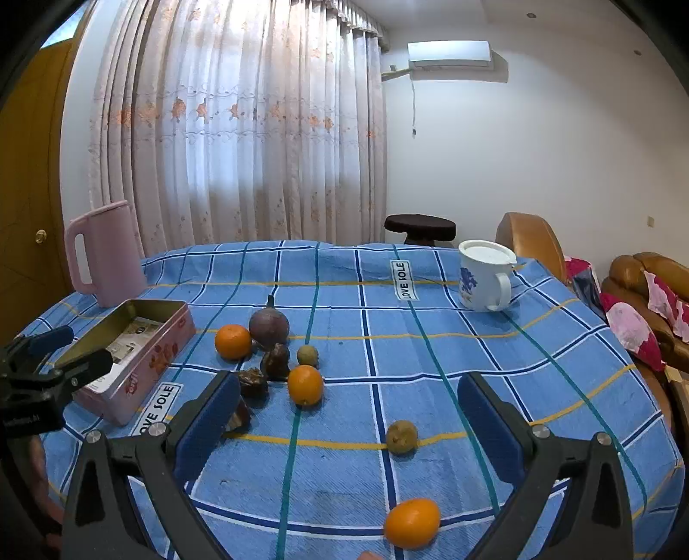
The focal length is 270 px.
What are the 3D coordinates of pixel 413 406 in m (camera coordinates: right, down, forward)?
(0.063, 0.104, 0.232)

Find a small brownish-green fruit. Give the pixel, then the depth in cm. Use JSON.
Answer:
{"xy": [401, 436], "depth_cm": 18.4}

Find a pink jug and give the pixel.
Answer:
(108, 254)

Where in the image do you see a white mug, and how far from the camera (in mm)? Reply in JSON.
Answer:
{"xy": [485, 276], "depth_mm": 362}

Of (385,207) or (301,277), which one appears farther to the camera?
(385,207)

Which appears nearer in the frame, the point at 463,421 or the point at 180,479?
the point at 180,479

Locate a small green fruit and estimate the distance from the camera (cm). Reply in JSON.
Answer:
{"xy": [307, 356], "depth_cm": 28.1}

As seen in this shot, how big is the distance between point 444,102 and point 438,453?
8.959 ft

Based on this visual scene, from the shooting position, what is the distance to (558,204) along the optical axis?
1.72 metres

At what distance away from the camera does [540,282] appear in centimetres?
37.9

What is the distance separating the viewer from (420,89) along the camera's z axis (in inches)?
75.80

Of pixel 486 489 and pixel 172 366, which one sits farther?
pixel 172 366

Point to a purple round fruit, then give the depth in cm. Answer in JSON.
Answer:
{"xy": [268, 325], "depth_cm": 30.2}

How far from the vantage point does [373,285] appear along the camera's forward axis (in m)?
0.47

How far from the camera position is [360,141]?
199.0 cm

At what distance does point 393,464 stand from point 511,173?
8.356 ft

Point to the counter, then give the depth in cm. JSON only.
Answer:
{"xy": [495, 366], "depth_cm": 27.3}

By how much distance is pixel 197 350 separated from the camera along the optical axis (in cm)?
30.4

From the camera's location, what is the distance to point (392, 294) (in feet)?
1.49

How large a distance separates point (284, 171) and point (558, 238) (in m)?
2.38

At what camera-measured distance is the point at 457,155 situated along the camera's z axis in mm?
2064

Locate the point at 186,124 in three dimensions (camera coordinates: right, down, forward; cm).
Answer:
(-75.0, -80.1, 86.6)

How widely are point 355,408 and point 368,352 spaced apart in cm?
8.6
